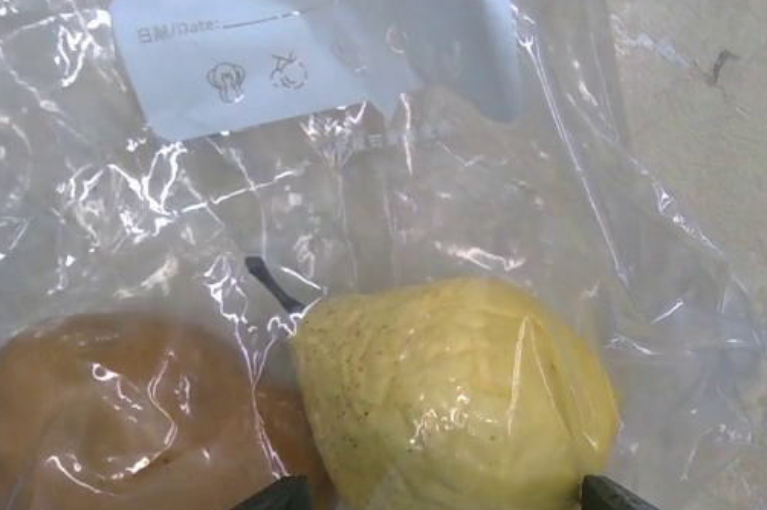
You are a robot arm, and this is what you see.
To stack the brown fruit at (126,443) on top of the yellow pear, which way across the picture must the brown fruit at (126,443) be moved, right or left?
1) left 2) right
2) right
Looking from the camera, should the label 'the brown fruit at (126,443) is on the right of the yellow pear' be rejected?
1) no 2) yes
2) yes
